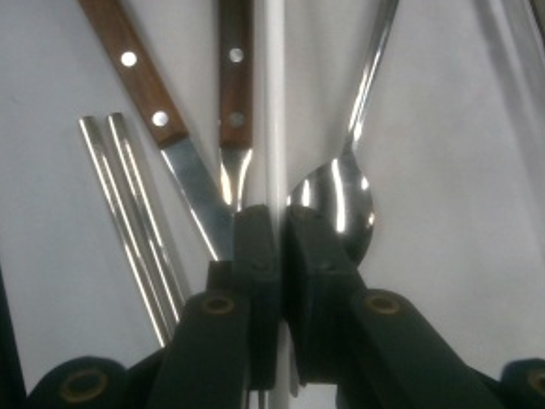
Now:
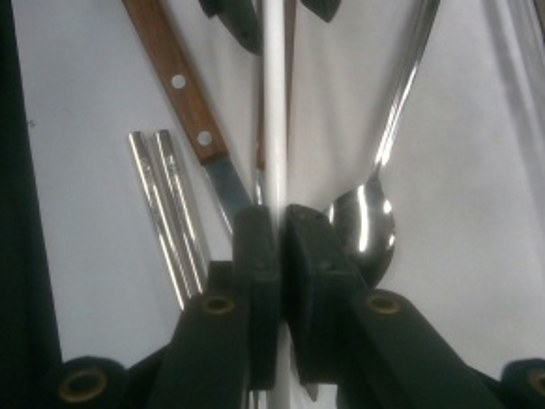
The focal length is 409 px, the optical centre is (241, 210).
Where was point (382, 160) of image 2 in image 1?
[356, 131]
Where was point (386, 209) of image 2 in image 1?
[363, 185]
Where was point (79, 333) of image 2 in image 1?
[38, 335]
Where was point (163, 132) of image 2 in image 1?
[116, 115]
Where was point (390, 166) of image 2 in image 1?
[365, 137]
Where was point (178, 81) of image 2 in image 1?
[129, 59]
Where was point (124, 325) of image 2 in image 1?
[85, 326]
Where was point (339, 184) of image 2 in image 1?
[311, 159]
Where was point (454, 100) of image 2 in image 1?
[432, 62]
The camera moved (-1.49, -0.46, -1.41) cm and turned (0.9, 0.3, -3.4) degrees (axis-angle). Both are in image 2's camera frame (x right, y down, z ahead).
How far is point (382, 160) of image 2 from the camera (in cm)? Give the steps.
In image 1: (356, 131)
Lens distortion: small
Corrected for the turn = (356, 131) rotated by (-0.9, -0.3, 3.4) degrees = (358, 145)
Disparity in x = 358 - 382 = -24 px
Pixels from centre = 358 - 241 = 117 px
Depth = (focal length × move right - pixels from centre × move ahead) / disparity = (409 × (-1.49) - 117 × (-1.41)) / (-24) = (-609.41 - (-164.97)) / (-24) = -444.44 / (-24) = 18.5 cm
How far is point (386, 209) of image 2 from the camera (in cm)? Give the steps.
In image 1: (363, 185)
Lens distortion: small
Corrected for the turn = (363, 185) rotated by (-0.9, -0.3, 3.4) degrees = (362, 199)
Disparity in x = 362 - 386 = -24 px
Pixels from centre = 362 - 241 = 121 px
Depth = (focal length × move right - pixels from centre × move ahead) / disparity = (409 × (-1.49) - 121 × (-1.41)) / (-24) = (-609.41 - (-170.61)) / (-24) = -438.8 / (-24) = 18.3 cm
